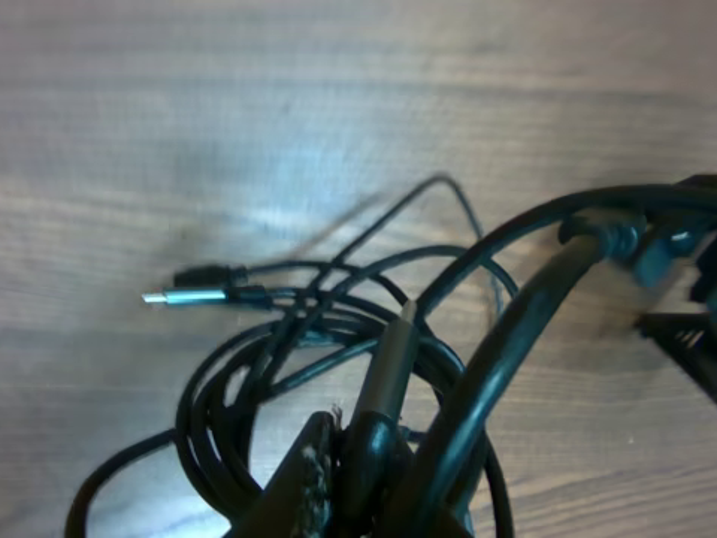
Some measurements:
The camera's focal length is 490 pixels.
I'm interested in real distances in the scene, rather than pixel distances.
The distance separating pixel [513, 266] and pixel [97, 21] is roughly 27.0 cm.
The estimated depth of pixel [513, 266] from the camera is 31.6 cm.
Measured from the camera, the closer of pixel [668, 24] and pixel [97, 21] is pixel [97, 21].
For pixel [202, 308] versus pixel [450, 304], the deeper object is pixel [450, 304].
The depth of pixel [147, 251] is 25.1 cm.
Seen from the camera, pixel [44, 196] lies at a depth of 23.6 cm.
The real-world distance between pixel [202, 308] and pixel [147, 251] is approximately 4.1 cm.
